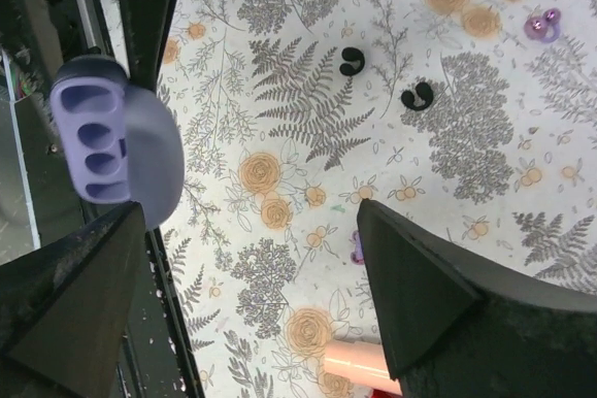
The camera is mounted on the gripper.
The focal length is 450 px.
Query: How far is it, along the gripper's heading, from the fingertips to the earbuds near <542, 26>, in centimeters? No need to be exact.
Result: 24 cm
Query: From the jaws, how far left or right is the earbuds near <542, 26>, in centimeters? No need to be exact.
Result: right 24 cm
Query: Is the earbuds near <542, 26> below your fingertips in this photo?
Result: no
